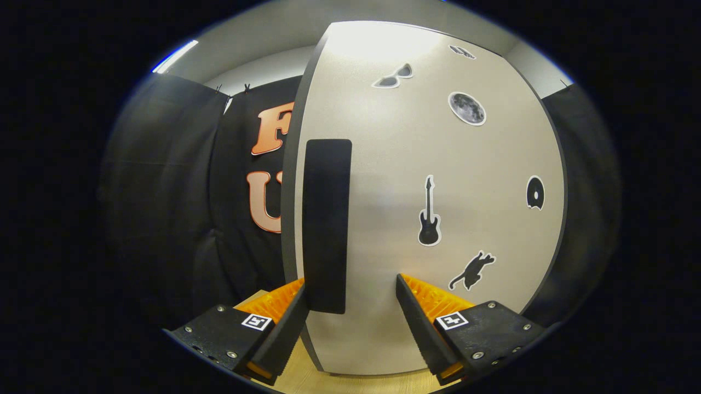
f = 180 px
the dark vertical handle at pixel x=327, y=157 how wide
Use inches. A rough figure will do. Somewhere near 1 inch.
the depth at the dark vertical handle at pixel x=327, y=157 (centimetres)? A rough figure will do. Roughly 11 centimetres.
